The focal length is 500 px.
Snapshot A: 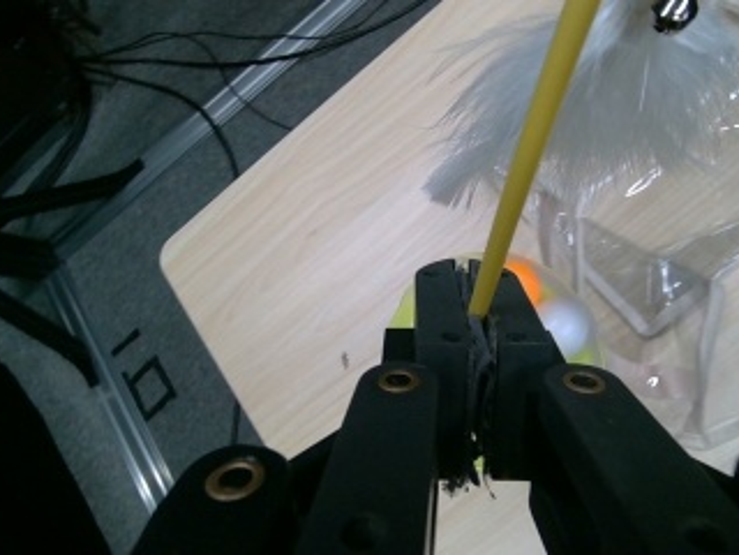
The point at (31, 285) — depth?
I'd estimate 144.6 cm.
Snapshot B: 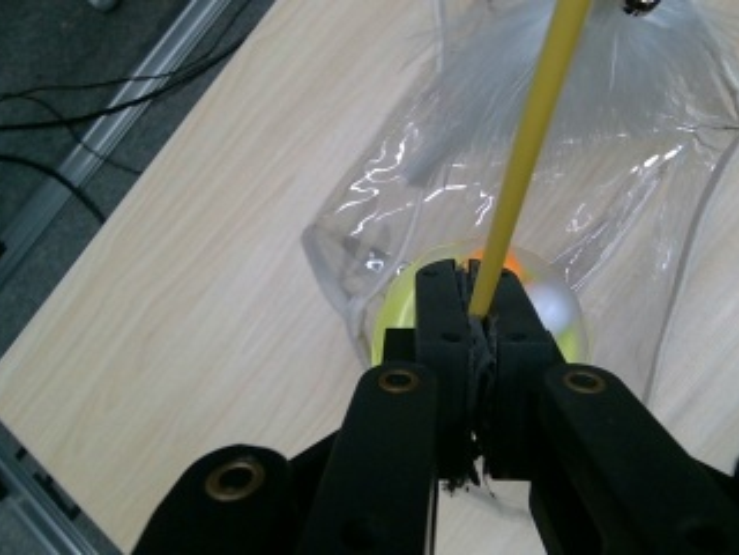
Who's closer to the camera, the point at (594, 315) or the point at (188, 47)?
Should be the point at (594, 315).
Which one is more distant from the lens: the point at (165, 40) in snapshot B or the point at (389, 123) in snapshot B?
The point at (165, 40) in snapshot B, I'd say.
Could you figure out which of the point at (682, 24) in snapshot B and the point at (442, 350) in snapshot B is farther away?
The more distant is the point at (682, 24) in snapshot B.
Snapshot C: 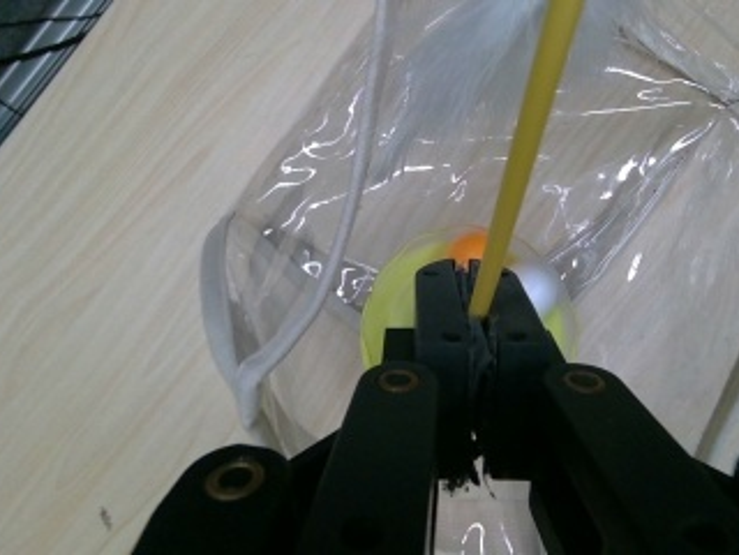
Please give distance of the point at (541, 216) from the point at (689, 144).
About 9.8 cm, straight-line.
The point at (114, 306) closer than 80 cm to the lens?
Yes.
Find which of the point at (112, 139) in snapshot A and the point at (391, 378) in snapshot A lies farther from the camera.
The point at (112, 139) in snapshot A is the farther one.
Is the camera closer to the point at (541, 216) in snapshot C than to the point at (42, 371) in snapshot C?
Yes.
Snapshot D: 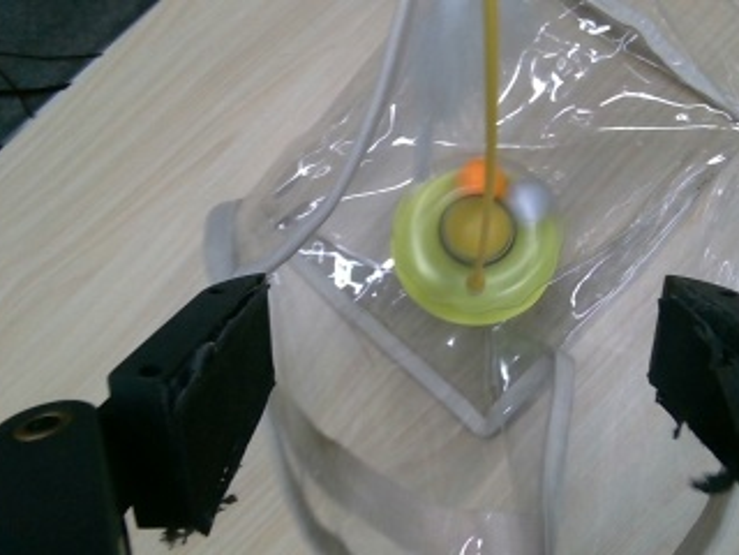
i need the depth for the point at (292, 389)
Roughly 30.4 cm.
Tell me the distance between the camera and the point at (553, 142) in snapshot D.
29.6 cm, roughly.
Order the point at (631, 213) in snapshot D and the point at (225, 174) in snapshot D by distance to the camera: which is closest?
The point at (631, 213) in snapshot D is closest.
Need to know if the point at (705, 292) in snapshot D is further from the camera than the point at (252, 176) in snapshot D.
No.
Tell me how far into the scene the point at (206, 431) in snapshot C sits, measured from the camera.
The depth is 33.6 cm.
